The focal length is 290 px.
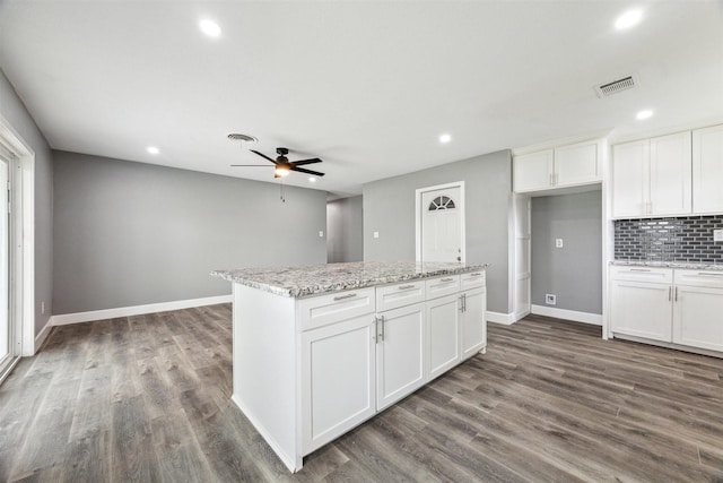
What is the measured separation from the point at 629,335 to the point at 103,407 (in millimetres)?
5012

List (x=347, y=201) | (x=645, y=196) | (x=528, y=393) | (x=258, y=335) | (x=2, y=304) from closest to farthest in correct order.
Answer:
(x=258, y=335) < (x=528, y=393) < (x=2, y=304) < (x=645, y=196) < (x=347, y=201)

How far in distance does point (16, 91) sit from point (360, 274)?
10.7ft

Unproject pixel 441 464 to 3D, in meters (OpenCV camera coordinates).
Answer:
(0.42, 1.16, 1.49)

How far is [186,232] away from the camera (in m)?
5.02

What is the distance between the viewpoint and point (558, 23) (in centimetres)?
166

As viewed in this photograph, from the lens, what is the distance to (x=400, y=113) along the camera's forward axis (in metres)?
2.87

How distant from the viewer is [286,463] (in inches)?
58.7

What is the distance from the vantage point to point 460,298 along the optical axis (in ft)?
8.27

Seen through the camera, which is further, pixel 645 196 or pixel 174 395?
pixel 645 196

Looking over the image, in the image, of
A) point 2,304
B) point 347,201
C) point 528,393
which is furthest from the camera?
point 347,201

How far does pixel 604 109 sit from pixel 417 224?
2.88 metres

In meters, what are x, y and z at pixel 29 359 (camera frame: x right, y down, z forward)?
(-3.26, 1.15, 2.81)

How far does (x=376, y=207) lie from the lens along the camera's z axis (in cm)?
586

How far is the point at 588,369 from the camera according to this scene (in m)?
2.56

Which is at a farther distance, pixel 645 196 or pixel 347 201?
pixel 347 201

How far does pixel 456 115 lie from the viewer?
2.90 metres

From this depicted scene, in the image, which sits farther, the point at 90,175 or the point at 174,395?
the point at 90,175

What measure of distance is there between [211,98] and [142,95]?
1.86ft

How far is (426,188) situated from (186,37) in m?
3.87

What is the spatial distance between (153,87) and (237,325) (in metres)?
2.05

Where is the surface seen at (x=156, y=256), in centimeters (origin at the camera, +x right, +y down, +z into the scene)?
(-339, 24, 473)

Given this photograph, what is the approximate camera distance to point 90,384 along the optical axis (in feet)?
7.72
